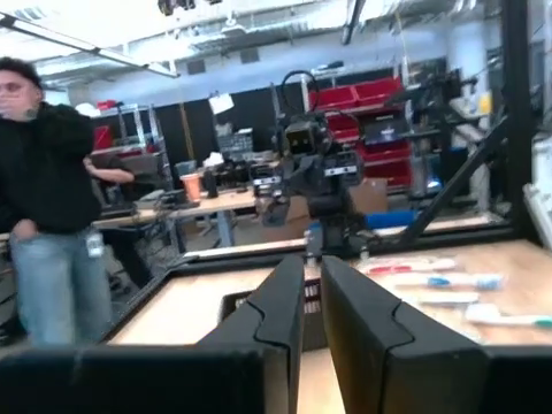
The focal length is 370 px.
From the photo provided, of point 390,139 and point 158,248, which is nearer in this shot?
point 158,248

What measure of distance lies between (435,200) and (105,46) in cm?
454.7

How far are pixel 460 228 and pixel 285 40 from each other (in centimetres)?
393.5

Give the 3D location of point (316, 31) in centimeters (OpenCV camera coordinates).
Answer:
(45.3, -194.3, 412.6)

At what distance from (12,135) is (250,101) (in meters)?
2.787

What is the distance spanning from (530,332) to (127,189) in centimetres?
275.4

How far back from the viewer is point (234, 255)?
0.851 m

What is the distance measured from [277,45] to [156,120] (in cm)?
158.5

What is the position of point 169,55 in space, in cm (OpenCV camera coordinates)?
(-122.7, -174.5, 430.8)

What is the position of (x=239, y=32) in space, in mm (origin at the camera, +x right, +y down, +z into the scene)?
(-408, -1966, 4209)

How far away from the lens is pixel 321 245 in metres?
0.780

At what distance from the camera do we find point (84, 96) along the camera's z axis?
4.501 metres

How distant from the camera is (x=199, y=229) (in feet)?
12.649

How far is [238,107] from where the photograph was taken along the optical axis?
13.087ft

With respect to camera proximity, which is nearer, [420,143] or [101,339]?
[101,339]

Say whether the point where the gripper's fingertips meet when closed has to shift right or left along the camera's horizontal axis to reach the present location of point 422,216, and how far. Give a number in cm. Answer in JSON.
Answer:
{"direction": "right", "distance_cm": 28.1}

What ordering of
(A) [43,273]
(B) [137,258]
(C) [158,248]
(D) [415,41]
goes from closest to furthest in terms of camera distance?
1. (A) [43,273]
2. (B) [137,258]
3. (C) [158,248]
4. (D) [415,41]

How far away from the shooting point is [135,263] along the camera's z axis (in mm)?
2877

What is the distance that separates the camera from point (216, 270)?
80.7 cm

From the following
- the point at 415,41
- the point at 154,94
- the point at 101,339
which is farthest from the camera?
the point at 154,94

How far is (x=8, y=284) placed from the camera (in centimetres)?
286.4

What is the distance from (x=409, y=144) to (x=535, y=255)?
308.5 centimetres

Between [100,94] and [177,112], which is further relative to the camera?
[100,94]

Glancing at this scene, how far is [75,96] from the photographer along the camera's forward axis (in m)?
4.495

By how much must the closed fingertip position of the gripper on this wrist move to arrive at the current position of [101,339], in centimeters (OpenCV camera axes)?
(-27.5, 18.2, 45.2)

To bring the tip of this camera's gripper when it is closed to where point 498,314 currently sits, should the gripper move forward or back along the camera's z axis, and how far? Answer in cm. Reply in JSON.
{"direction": "forward", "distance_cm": 35.6}

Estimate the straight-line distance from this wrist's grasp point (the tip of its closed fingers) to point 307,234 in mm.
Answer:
677
